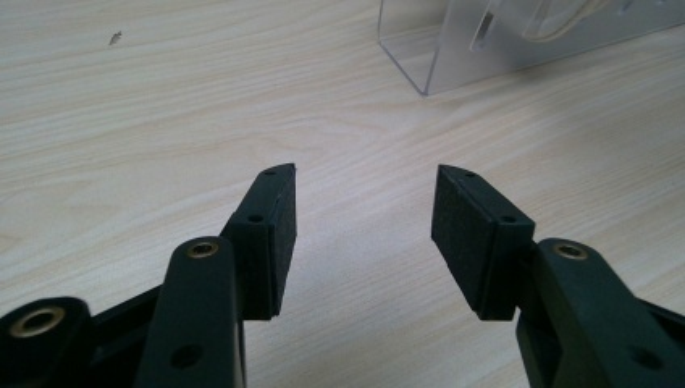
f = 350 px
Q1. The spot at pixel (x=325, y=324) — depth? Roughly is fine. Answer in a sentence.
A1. That's 14 cm.

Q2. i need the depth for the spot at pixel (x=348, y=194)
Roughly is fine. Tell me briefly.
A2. Roughly 18 cm from the viewpoint.

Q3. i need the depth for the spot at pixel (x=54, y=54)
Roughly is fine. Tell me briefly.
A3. 23 cm, roughly.

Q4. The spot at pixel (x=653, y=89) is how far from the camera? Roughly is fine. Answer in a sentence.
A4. It's 23 cm away.

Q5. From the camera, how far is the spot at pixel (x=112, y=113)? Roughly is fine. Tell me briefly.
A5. Close to 20 cm.

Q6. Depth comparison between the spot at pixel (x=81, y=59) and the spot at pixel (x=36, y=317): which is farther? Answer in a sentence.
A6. The spot at pixel (x=81, y=59), it's more distant.

